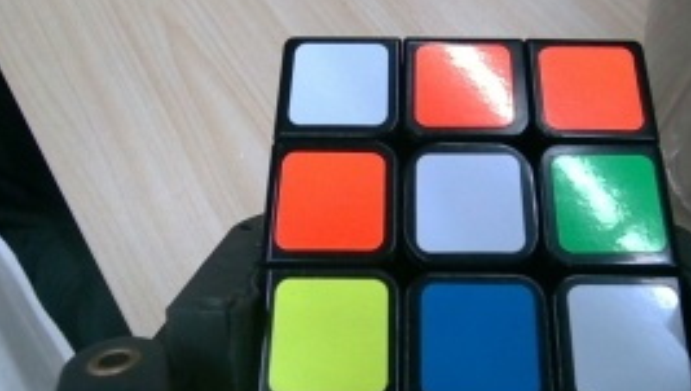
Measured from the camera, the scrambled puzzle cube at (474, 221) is 0.08 m away.
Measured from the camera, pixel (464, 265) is 0.08 m away.
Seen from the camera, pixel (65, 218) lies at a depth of 0.26 m.
